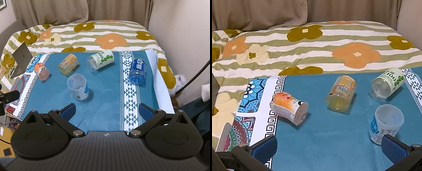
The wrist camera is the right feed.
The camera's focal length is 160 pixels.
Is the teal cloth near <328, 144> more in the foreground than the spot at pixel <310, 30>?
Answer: yes
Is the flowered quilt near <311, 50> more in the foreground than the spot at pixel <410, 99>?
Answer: no
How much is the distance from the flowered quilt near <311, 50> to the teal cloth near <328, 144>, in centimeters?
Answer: Just about 74.9cm.
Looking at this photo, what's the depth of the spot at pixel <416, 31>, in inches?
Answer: It's about 44.5in away.
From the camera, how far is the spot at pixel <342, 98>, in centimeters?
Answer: Roughly 37.5cm.
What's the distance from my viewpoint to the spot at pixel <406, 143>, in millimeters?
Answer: Looks like 319mm.
